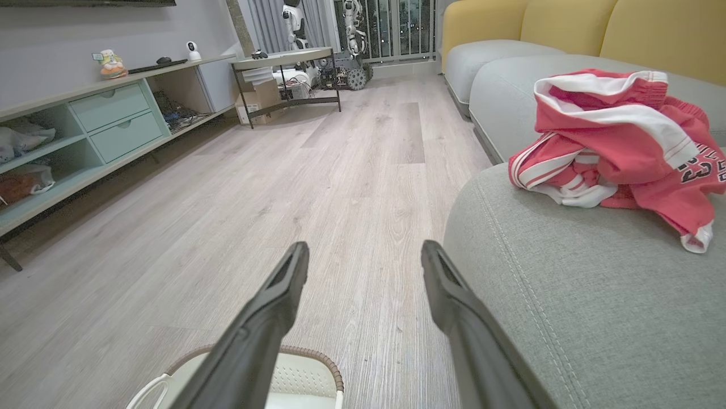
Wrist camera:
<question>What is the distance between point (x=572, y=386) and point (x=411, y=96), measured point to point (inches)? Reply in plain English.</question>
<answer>From point (x=572, y=386) to point (x=411, y=96) it is 101.4 in.</answer>
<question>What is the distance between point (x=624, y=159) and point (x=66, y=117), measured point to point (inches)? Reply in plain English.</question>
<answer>From point (x=624, y=159) to point (x=66, y=117) it is 71.8 in.</answer>
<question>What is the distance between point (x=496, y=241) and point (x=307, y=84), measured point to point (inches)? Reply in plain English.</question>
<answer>From point (x=496, y=241) to point (x=307, y=84) it is 122.1 in.</answer>
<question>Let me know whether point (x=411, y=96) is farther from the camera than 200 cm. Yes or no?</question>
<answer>Yes.</answer>
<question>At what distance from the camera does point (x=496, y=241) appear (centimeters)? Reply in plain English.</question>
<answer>The range from the camera to point (x=496, y=241) is 35.8 cm.</answer>
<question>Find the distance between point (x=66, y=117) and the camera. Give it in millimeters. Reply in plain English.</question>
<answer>The z-distance from the camera to point (x=66, y=117) is 1185 mm.</answer>
